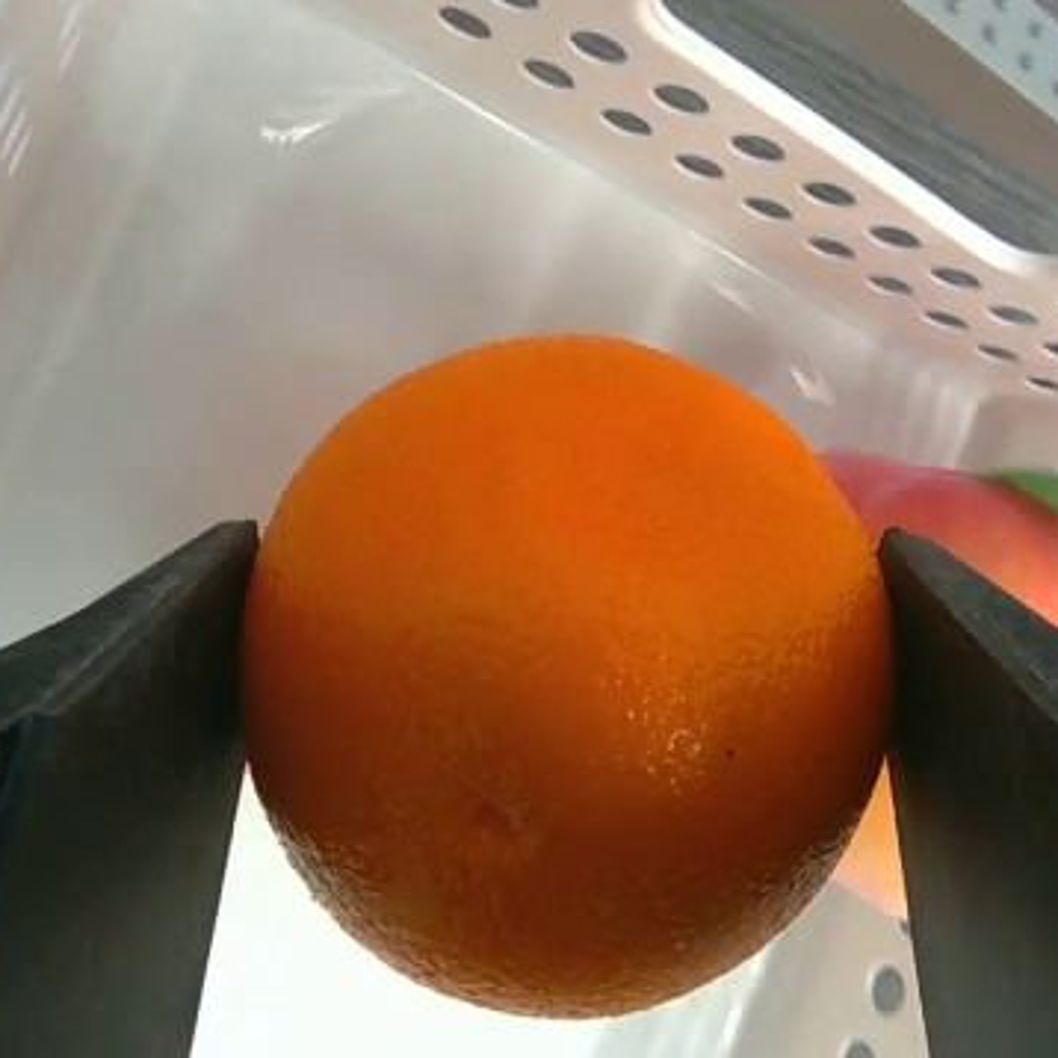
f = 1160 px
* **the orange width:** 2.6 inches.
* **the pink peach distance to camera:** 6.3 inches.
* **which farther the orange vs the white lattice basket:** The white lattice basket.
